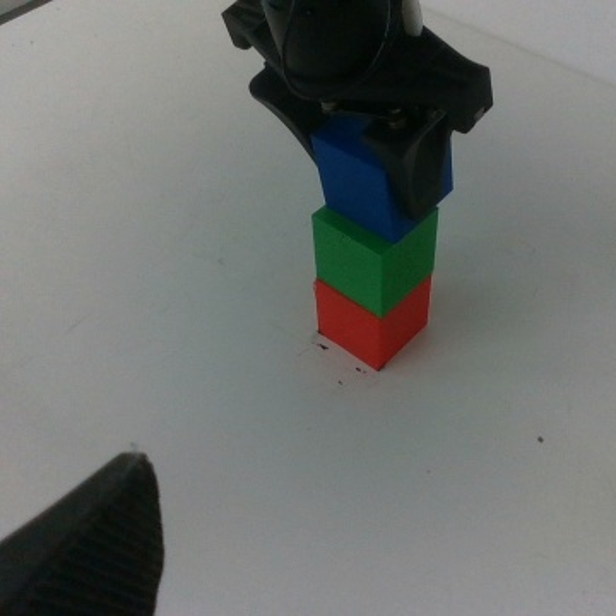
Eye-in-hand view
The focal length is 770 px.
Question: What is the Euclidean distance from the gripper fingertips to the green cube at pixel (375, 271) in cm?
Answer: 29.0

